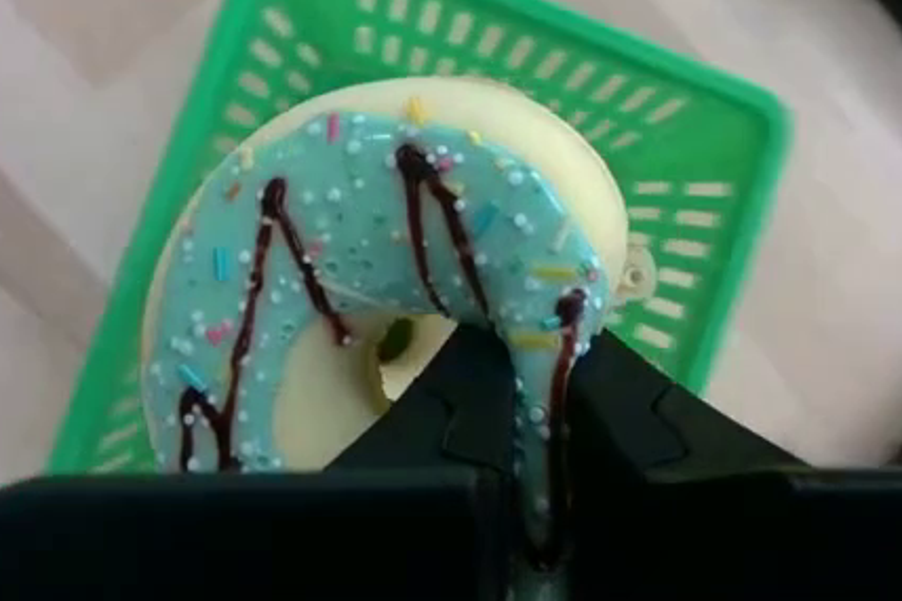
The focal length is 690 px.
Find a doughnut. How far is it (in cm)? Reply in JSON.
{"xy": [412, 211], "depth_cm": 8.5}
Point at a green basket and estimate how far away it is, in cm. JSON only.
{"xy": [350, 9], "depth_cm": 13.7}
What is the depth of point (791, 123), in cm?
19.8
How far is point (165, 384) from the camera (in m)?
0.090
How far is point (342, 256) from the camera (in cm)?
8.7
